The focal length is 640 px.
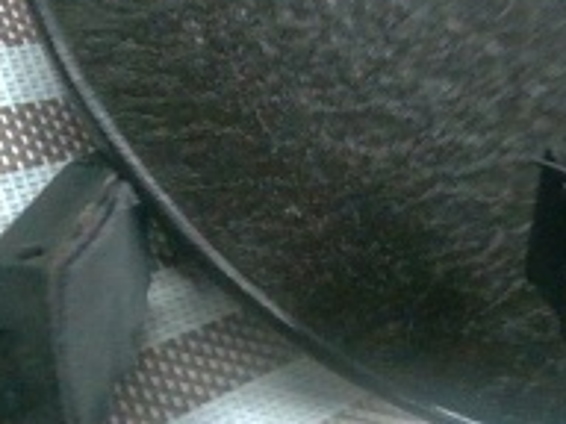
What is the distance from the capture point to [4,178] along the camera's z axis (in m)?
0.101

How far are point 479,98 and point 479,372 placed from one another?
0.064m

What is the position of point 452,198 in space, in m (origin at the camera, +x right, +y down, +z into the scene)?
(0.033, -0.003, 0.125)

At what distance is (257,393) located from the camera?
107mm

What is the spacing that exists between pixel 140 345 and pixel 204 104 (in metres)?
0.039

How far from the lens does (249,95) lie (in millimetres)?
108

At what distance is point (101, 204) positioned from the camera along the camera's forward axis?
0.259 feet

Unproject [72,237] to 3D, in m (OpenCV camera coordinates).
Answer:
(-0.023, 0.003, 0.069)

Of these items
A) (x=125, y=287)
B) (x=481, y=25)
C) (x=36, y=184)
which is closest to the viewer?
(x=125, y=287)

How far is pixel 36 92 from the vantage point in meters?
0.107

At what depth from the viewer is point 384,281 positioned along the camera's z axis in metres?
0.104

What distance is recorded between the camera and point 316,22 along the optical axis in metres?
0.126

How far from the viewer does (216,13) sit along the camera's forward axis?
112mm

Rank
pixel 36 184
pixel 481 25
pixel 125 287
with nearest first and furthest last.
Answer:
pixel 125 287 → pixel 36 184 → pixel 481 25

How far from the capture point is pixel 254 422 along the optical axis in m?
0.105

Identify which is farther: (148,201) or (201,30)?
(201,30)

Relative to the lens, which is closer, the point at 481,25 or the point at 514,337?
the point at 514,337

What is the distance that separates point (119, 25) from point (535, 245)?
0.237ft

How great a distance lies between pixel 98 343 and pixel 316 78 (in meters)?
0.067

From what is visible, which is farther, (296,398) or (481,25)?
(481,25)

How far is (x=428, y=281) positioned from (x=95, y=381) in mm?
59

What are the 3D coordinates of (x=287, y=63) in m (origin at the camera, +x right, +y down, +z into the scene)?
(0.001, -0.028, 0.117)

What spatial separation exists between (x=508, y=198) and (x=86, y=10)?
0.090 m
